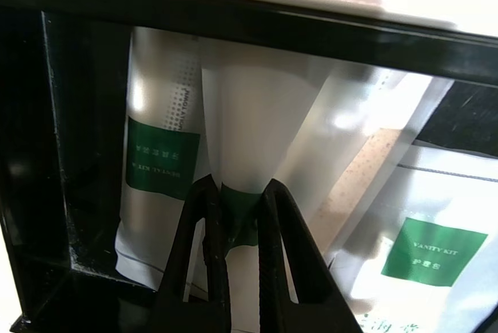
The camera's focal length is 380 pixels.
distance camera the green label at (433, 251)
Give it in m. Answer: Approx. 0.140 m
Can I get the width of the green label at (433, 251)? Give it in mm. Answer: Approx. 29 mm
